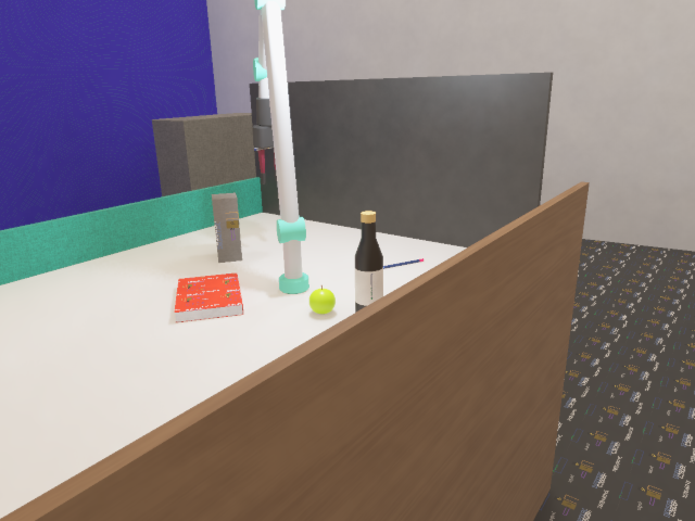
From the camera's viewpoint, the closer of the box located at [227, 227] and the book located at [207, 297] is the book.
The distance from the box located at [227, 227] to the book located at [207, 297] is 339 mm.
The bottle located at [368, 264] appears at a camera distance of 1065 mm.
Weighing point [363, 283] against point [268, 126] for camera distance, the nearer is point [363, 283].
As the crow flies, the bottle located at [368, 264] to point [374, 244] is 41 mm.
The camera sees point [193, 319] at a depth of 1133 mm.
